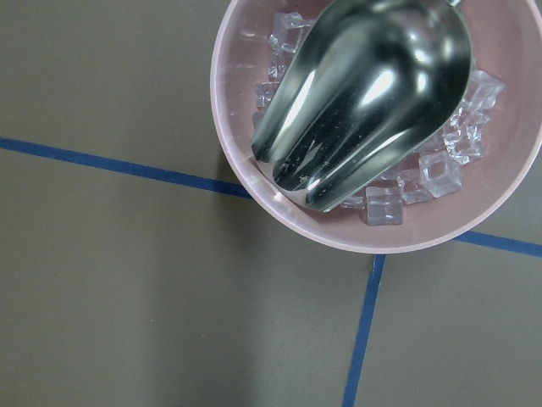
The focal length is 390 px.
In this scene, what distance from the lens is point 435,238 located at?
23.4 centimetres

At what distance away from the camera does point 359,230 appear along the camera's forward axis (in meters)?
0.27

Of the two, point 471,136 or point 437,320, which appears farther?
point 437,320

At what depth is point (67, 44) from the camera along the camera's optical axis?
0.33m

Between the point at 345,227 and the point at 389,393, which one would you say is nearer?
the point at 345,227

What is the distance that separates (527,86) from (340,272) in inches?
7.44

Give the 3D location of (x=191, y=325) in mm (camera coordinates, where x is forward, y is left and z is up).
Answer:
(339, 70, -107)

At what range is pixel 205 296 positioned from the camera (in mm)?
338

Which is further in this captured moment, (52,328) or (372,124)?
(52,328)

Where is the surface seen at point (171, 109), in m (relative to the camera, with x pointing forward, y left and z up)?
(0.332, 0.085, 0.078)

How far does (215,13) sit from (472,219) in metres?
0.25

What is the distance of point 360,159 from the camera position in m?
0.25

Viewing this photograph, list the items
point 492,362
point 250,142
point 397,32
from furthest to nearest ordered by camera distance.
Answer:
point 492,362
point 250,142
point 397,32

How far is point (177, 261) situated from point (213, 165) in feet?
0.29

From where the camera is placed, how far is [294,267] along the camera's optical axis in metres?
0.33

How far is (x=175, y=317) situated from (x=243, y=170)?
0.17m

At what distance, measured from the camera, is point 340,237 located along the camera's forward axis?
0.809 ft

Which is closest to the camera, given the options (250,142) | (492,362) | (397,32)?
(397,32)

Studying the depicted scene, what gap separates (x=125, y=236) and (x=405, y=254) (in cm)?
23.9

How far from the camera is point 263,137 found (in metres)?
0.26

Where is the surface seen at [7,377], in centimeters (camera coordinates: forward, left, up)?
(34.7, 23.7, -15.7)

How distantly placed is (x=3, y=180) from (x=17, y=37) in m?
0.12

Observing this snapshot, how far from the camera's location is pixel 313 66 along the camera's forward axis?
0.797ft
